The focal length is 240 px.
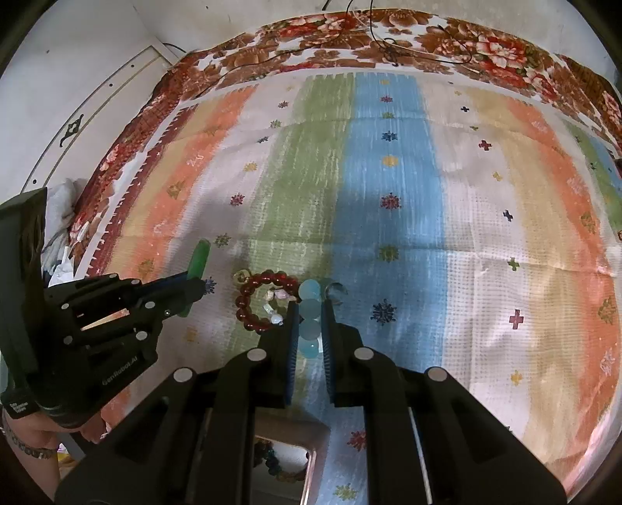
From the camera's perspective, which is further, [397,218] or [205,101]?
[205,101]

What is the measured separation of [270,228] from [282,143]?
0.15m

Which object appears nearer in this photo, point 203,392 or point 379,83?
point 203,392

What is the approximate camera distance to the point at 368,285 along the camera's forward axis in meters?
0.21

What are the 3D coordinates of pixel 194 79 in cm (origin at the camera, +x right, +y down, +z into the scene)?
(-39.8, -58.9, 58.7)

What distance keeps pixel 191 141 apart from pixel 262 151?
199 millimetres

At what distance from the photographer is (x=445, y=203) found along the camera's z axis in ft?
0.74

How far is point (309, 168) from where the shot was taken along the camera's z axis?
0.29 m

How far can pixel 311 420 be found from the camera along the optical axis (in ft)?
0.57

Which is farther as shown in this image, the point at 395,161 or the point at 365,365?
the point at 395,161

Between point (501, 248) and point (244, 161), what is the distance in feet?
1.16

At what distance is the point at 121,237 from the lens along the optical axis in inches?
13.36

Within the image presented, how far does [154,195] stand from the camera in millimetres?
356

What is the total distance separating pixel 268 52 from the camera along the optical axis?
0.53 meters

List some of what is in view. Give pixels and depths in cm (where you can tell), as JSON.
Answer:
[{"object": "blue beads", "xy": [310, 306], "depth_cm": 12.0}, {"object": "bangle", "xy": [199, 258]}]

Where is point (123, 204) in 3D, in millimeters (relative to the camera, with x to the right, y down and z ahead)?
(-399, -99, 385)

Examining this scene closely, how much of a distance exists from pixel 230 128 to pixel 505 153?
460 mm

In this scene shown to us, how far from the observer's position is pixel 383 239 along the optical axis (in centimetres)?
22.8
